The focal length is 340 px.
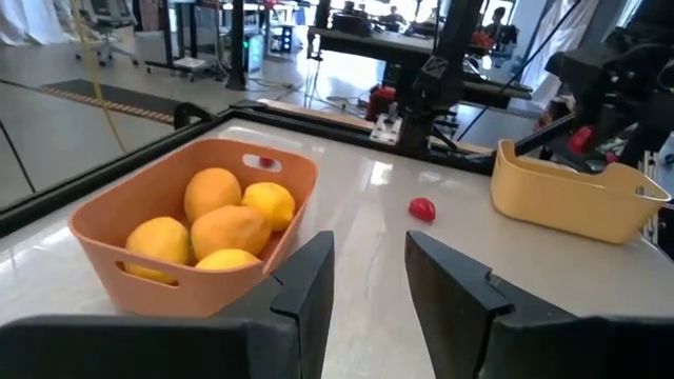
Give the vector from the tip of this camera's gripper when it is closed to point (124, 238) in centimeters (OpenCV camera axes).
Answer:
(-19.5, 2.0, 18.1)

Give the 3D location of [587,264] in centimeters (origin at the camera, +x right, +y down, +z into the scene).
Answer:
(31.3, 9.1, 42.7)

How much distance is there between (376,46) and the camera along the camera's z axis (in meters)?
1.193

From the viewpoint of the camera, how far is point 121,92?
3533mm

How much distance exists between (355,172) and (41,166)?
2405 millimetres

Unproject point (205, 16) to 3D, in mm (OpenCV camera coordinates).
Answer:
(-1748, -2305, 4416)

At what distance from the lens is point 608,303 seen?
36.9 cm

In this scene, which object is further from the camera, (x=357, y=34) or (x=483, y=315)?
(x=357, y=34)

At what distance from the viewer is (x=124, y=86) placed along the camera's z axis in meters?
3.686

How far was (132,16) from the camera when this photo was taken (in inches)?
183.95

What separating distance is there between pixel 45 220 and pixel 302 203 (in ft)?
0.885

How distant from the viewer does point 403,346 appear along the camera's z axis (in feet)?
0.936

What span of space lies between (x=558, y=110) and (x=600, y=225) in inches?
98.95

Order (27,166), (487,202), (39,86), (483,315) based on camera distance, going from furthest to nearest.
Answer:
1. (39,86)
2. (27,166)
3. (487,202)
4. (483,315)

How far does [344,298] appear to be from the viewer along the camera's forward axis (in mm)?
323

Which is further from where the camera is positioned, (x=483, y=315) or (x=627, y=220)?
(x=627, y=220)

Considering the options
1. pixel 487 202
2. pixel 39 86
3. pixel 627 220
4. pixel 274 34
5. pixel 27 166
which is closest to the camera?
pixel 627 220

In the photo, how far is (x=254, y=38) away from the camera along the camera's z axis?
15.340 ft

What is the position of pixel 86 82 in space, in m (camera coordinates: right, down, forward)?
(-2.714, -1.183, 3.620)

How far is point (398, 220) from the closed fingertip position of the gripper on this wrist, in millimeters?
355

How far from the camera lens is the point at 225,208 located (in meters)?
0.316

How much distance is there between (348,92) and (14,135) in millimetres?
3083

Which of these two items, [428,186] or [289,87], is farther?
[289,87]

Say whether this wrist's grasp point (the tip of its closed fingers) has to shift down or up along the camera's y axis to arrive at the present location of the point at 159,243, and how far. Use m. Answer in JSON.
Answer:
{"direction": "down", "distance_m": 0.023}

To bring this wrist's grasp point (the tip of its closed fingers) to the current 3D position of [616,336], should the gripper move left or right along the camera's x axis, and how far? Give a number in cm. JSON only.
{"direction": "right", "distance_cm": 1.9}

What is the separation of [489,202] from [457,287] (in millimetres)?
514

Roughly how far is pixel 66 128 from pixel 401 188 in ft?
9.951
